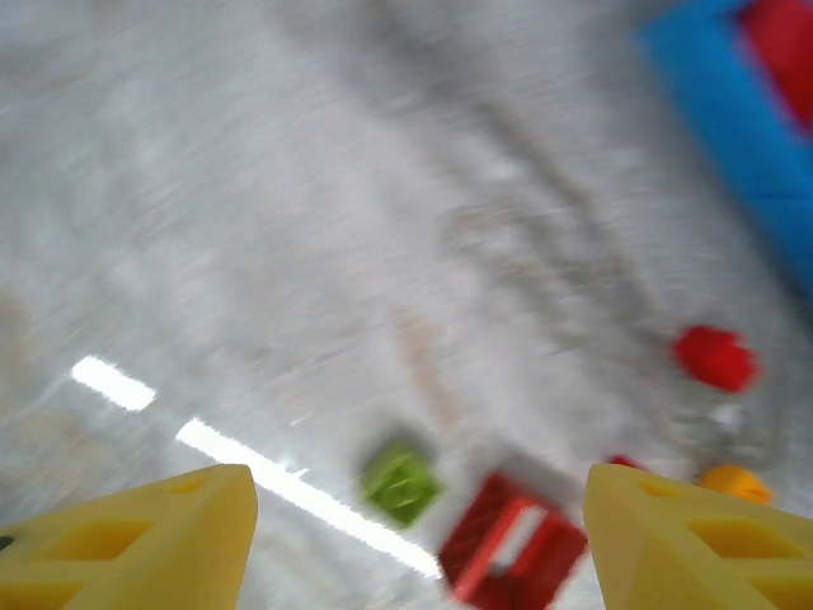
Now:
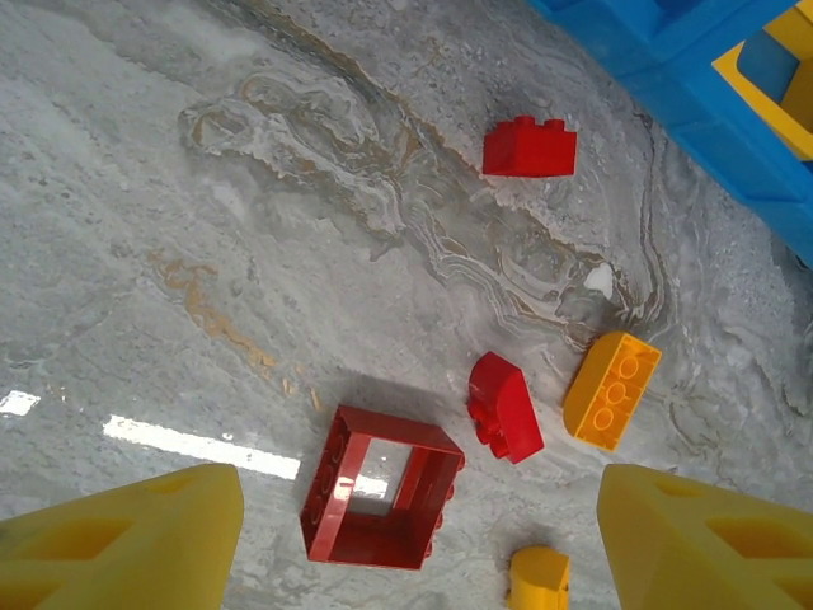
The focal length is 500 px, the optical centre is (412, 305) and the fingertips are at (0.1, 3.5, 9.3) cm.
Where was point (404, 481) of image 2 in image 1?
[524, 549]
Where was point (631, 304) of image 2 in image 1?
[750, 443]
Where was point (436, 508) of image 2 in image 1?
[550, 584]
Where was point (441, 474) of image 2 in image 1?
[560, 552]
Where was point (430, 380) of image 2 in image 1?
[569, 465]
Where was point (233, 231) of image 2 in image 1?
[458, 307]
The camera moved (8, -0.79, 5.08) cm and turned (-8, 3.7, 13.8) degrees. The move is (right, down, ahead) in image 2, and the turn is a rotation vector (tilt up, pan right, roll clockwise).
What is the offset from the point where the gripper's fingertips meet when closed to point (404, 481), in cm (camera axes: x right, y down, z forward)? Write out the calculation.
Match in image 1: (524, 549)
Lens distortion: small
Corrected for the turn = (524, 549) rotated by (8, -3.7, -13.8) degrees = (529, 438)
Parallax in x = 529 − 404 = 125 px
Pixels from centre = 529 − 412 = 117 px
Depth = (focal length × move right − pixels from centre × move ahead) / parallax = (500 × 8 − 117 × 5.08) / 125 = (4000 − 594.36) / 125 = 3405.64 / 125 = 27.2 cm
Right of the camera = (x − centre x) × depth / focal length = (404 − 412) × 27.2 / 500 = -0.4 cm
Down from the camera = (y − centre y) × depth / focal length = (481 − 305) × 27.2 / 500 = 9.6 cm
From the fingertips = (right, down, depth) − fingertips = (-0.4, 9.6, 27.2) − (0.1, 3.5, 9.3) = (-0.5, 6.1, 17.9) cm
Would closing now pinch that exact spot? no
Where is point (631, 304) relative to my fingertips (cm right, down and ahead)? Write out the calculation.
Match in image 1: (750, 443)
Lens distortion: small
Corrected for the turn = (750, 443) rotated by (8, -3.7, -13.8) degrees = (713, 292)
Parallax in x = 713 − 631 = 82 px
Pixels from centre = 713 − 412 = 301 px
Depth = (focal length × move right − pixels from centre × move ahead) / parallax = (500 × 8 − 301 × 5.08) / 82 = (4000 − 1529.08) / 82 = 2470.92 / 82 = 30.1 cm
Right of the camera = (x − centre x) × depth / focal length = (631 − 412) × 30.1 / 500 = 13.2 cm
Down from the camera = (y − centre y) × depth / focal length = (304 − 305) × 30.1 / 500 = -0.1 cm
From the fingertips = (right, down, depth) − fingertips = (13.2, -0.1, 30.1) − (0.1, 3.5, 9.3) = (13.1, -3.6, 20.8) cm
Would closing now pinch that exact spot? no
